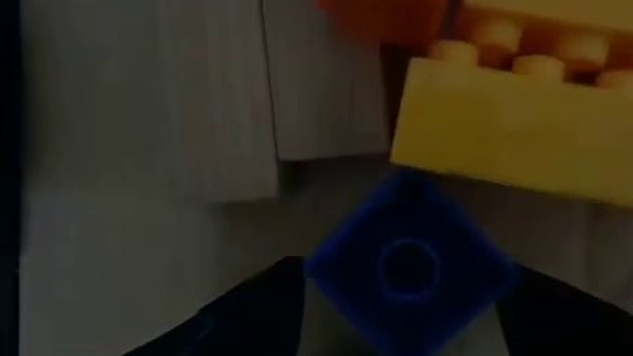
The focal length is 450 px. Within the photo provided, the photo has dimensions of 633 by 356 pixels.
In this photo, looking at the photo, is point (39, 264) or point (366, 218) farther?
point (39, 264)

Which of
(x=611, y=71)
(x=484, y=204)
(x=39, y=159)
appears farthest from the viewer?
(x=39, y=159)

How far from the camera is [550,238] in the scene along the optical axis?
99 mm

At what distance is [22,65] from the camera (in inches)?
4.78

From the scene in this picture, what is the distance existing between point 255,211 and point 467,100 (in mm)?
61

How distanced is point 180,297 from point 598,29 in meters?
0.109

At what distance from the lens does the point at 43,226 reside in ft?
0.403

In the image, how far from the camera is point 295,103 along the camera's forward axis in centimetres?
9.0

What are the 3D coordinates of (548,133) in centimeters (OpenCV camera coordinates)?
(3.7, -0.7, 6.8)

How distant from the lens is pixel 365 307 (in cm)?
8.6

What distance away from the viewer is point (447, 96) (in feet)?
0.233

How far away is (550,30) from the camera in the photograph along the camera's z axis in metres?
0.070

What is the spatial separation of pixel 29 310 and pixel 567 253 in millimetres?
139

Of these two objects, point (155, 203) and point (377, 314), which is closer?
point (377, 314)

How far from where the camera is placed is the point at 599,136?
0.217ft

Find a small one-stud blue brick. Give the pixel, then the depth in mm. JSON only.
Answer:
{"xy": [410, 278], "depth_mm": 88}

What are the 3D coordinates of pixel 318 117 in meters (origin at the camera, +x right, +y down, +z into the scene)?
(0.001, -0.012, 0.090)

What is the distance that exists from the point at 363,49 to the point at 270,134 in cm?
2.5

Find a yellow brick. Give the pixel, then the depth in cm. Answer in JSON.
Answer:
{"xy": [578, 134], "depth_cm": 6.7}
